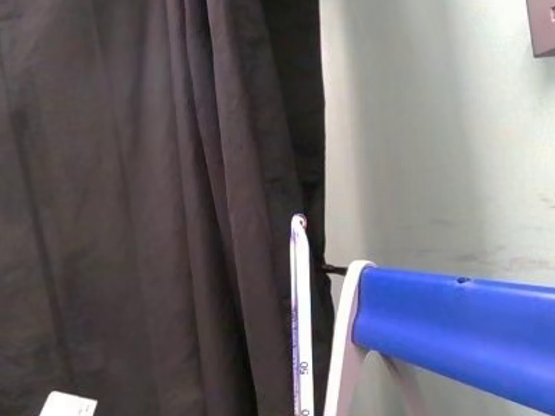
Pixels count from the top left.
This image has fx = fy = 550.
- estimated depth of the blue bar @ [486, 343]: 34.4cm
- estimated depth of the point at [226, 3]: 89.4cm
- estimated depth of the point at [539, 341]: 30.6cm
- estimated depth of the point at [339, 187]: 133.8cm
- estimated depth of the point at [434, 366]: 38.5cm
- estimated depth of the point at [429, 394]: 105.4cm
